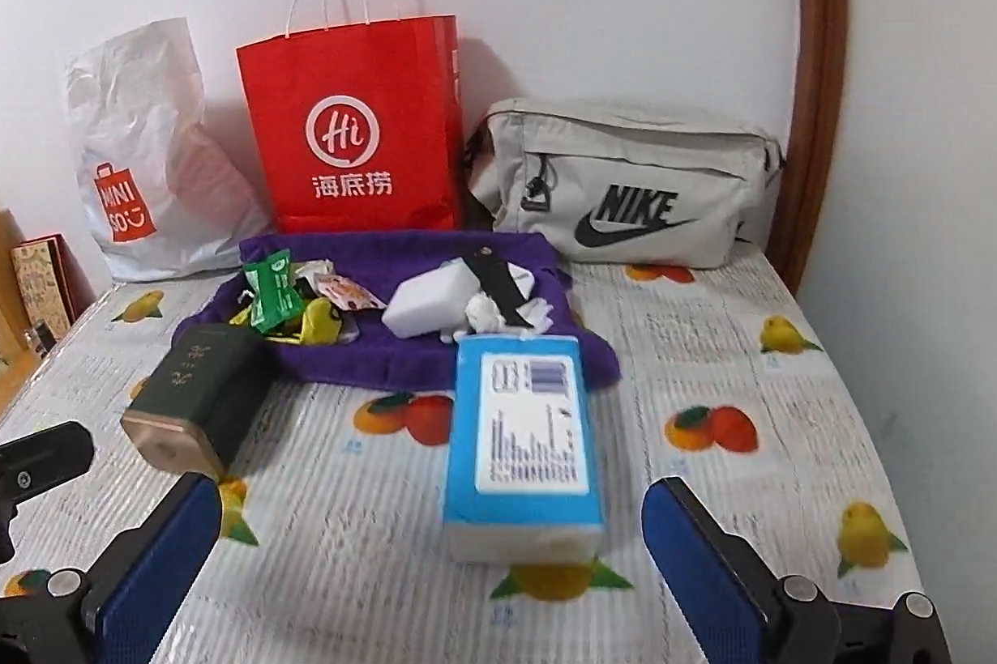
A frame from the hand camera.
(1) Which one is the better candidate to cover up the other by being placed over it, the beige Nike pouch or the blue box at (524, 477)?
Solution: the beige Nike pouch
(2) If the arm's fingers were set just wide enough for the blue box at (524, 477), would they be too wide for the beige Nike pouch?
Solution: no
